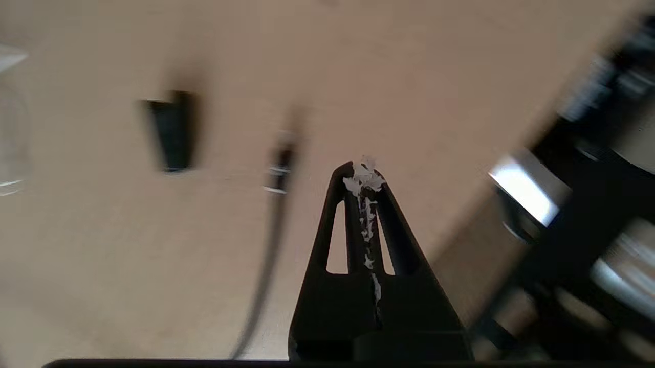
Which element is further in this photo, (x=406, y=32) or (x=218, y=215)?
(x=218, y=215)

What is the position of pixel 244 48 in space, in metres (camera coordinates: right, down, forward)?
(-0.058, -0.098, 0.231)

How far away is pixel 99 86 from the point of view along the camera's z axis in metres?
0.264

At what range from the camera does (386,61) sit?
21.1 centimetres

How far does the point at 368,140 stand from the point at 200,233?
152mm

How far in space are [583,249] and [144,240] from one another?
1.161ft

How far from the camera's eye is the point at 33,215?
0.991 feet

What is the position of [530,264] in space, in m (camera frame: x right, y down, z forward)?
(0.158, 0.059, 0.257)

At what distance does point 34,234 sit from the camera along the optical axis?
306mm

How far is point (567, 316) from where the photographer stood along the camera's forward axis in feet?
0.845

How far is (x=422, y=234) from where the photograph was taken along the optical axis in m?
0.224

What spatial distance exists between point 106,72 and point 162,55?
5.3 centimetres

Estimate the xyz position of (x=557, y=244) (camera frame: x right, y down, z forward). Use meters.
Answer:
(0.175, 0.043, 0.251)

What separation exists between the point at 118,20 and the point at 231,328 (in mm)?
257

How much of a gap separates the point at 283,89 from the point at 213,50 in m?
0.060

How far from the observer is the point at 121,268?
29.0cm

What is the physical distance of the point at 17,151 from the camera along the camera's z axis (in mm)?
293

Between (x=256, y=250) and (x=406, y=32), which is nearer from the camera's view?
(x=406, y=32)

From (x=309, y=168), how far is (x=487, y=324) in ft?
0.639

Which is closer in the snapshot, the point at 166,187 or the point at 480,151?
the point at 480,151

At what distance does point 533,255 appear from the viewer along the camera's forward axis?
255 mm
